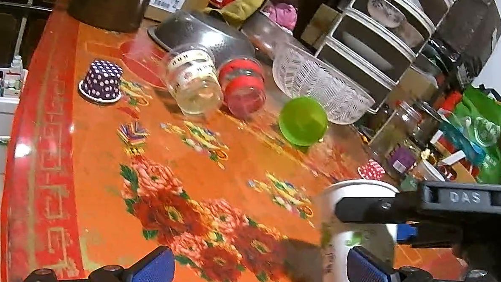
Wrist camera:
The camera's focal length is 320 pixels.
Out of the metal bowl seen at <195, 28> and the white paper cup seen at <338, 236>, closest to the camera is the white paper cup.
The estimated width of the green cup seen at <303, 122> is 72mm.
